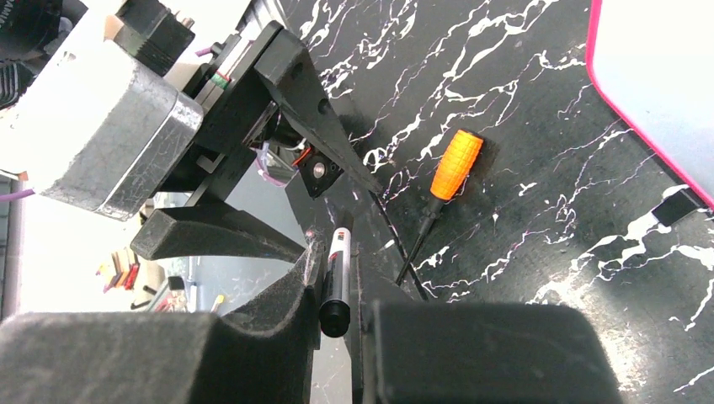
<question>i need the depth for the spot at (25, 284)
Give it in cm. No need to be exact. Use a full sentence.</question>
<answer>From where the picture was taken, the spot at (25, 284) is about 181 cm away.</answer>
<question>how far away is the spot at (548, 36) from the camera in this shot
Give it in cm. No need to be exact. Use a full sentence.</question>
<answer>The spot at (548, 36) is at a depth of 30 cm.</answer>
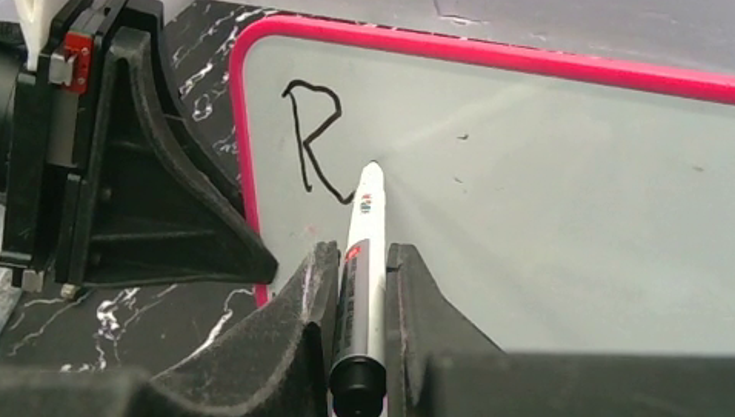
<question>i need the depth for the spot at (594, 148)
Give it in cm. No need to be exact. Use a full sentence.</question>
<answer>From where the picture was taken, the spot at (594, 148) is about 20 cm away.</answer>
<question>how far away is the spot at (315, 314) from the camera in this shot
Give it in cm. No need to be exact. Use a full sentence.</question>
<answer>The spot at (315, 314) is at a depth of 10 cm.</answer>
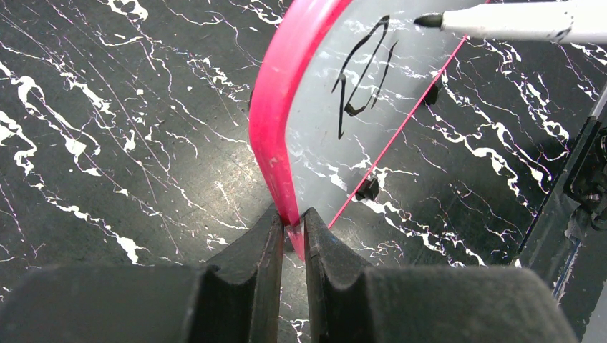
<question>i need the depth for the spot at (565, 91)
Give it in cm. No need to be exact. Use a full sentence.</question>
<answer>From where the picture was taken, the spot at (565, 91) is about 43 cm away.</answer>
<question>how far away is the spot at (274, 275) from the camera in this shot
Give it in cm. No need to be exact. Use a full sentence.</question>
<answer>The spot at (274, 275) is at a depth of 10 cm.</answer>
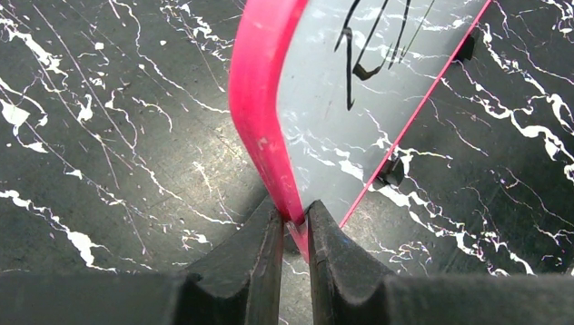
<question>i need the depth for the spot at (46, 259)
Give it in cm. No need to be exact. Use a full sentence.</question>
<answer>From where the picture was taken, the spot at (46, 259) is about 28 cm away.</answer>
<question>how far away is the spot at (126, 207) from the camera in this shot
Give it in cm. No need to be exact. Use a full sentence.</question>
<answer>The spot at (126, 207) is at a depth of 30 cm.</answer>
